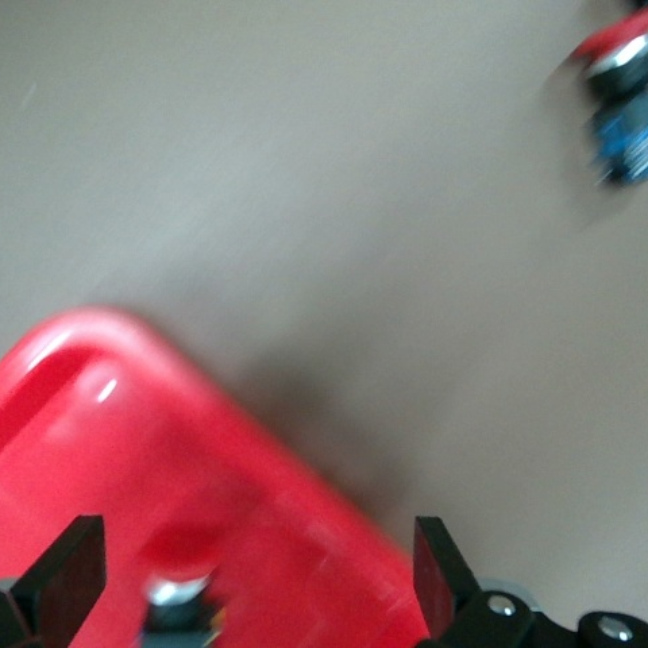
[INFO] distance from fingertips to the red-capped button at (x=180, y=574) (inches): 4.0
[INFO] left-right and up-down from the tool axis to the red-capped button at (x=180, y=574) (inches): left: 1.7, down: 2.3
